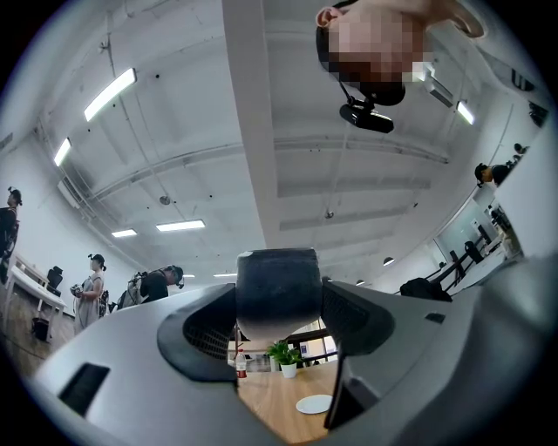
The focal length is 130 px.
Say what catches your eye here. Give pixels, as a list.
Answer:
- small dark-grey rounded block [279,292]

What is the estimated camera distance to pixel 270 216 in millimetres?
1491

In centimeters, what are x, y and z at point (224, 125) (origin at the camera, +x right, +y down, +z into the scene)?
(-87.4, -158.1, 177.3)

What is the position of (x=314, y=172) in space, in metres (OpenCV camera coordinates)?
(0.821, -1.144, 2.852)

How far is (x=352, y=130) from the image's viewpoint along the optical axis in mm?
1951

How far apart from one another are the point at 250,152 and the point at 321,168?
2.317 metres

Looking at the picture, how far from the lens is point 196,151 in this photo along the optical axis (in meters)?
1.989

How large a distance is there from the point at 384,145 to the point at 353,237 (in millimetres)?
4159

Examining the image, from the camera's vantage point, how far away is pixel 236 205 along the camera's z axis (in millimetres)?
3404

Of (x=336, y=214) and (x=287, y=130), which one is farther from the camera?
(x=336, y=214)

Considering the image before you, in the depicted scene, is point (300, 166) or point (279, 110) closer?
point (279, 110)

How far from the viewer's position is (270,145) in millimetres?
897

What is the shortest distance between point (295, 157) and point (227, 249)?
4197 mm

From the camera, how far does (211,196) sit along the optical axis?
3065 mm

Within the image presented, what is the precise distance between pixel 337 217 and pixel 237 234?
3456 mm

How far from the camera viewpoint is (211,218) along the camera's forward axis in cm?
365.2

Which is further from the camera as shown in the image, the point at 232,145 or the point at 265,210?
the point at 232,145

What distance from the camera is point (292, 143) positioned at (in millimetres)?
2086
